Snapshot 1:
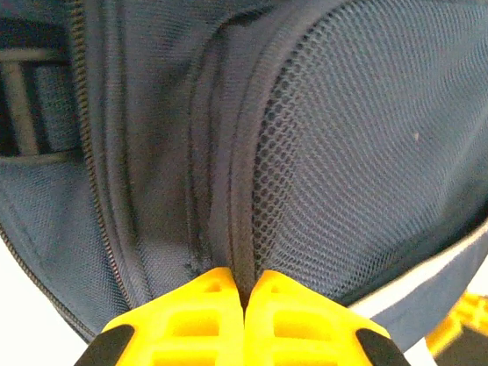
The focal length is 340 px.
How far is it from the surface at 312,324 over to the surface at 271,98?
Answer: around 2.0 inches
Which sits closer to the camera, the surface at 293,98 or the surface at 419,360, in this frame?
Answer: the surface at 293,98
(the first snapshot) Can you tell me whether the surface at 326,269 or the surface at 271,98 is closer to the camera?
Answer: the surface at 271,98
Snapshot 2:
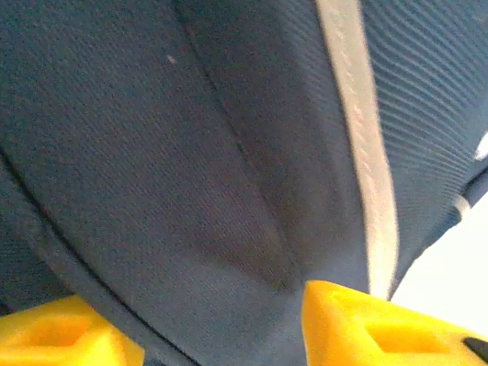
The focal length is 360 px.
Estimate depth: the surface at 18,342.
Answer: around 2.4 inches
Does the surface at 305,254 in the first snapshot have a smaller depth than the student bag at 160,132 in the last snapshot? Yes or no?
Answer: no
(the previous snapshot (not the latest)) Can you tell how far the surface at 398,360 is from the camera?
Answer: around 2.2 inches
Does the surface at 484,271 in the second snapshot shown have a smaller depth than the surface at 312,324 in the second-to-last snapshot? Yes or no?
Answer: no
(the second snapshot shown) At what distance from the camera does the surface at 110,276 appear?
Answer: around 2.9 inches
